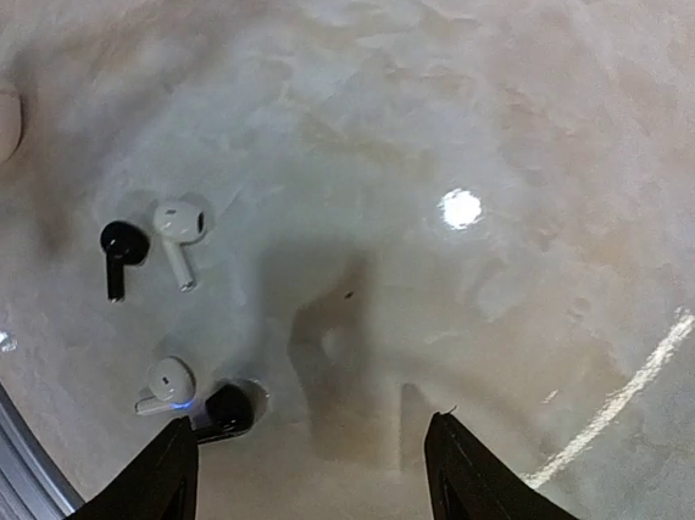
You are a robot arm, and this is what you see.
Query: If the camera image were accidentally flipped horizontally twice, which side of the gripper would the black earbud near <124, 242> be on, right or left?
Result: left
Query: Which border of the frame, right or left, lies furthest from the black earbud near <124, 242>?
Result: right
